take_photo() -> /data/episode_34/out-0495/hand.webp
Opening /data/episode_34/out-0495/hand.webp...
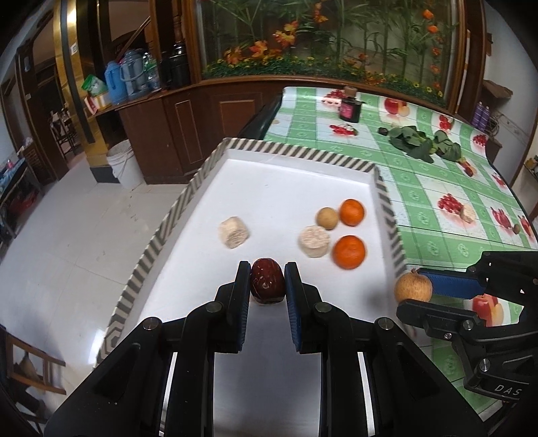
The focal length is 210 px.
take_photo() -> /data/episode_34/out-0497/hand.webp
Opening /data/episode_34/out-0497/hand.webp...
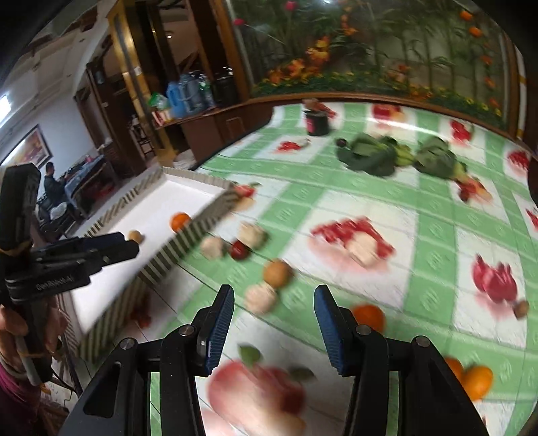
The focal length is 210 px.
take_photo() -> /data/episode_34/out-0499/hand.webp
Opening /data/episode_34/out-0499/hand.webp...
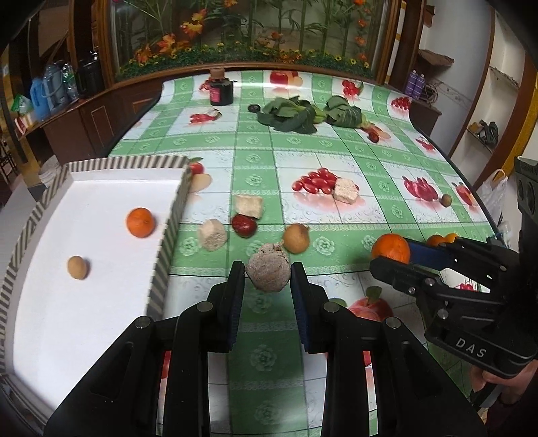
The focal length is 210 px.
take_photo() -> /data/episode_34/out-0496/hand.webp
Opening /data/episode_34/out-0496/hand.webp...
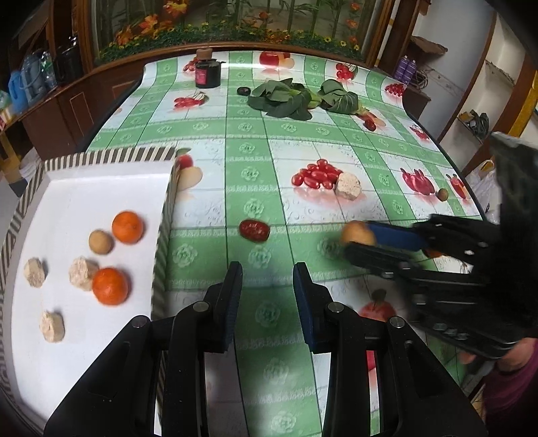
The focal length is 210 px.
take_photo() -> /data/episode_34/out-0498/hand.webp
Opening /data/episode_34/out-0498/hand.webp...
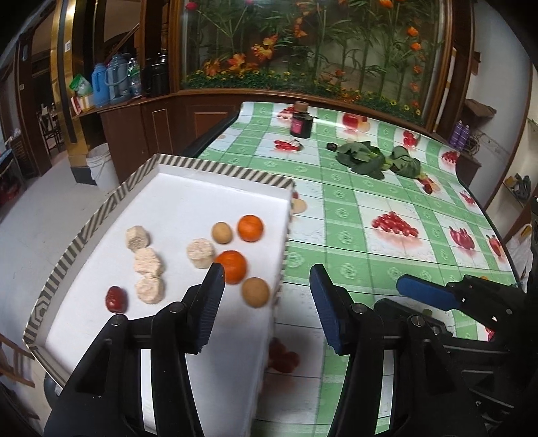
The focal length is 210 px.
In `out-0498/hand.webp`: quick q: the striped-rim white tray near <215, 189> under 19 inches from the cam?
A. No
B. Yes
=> B
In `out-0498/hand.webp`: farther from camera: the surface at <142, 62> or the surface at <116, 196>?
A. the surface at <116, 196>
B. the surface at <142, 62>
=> B
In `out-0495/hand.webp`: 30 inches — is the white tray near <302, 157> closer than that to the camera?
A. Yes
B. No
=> A
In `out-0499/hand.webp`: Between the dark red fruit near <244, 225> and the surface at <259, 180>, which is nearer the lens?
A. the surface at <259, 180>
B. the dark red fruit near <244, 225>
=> B
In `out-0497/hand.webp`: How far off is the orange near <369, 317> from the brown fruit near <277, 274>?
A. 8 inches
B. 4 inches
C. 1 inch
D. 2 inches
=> B
